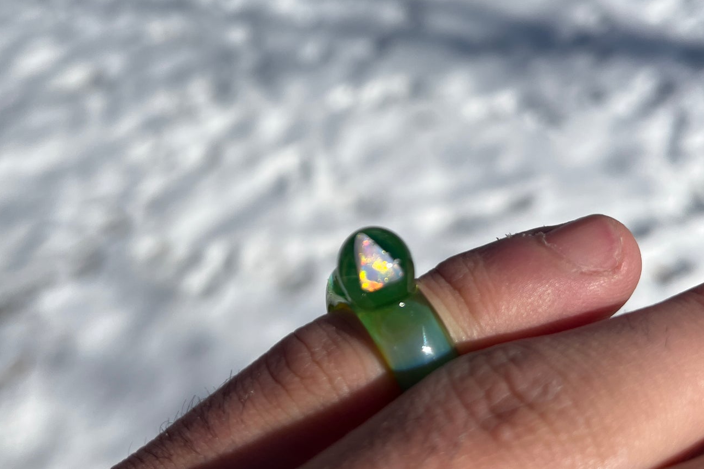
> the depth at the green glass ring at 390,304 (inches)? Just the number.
7.9
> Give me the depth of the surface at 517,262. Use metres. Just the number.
0.209
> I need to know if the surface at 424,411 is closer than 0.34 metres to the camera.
Yes.
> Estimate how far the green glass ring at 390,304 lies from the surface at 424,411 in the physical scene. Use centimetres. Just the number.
2.2
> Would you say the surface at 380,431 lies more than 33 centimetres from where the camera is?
No.
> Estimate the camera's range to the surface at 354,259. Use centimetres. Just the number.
19.8
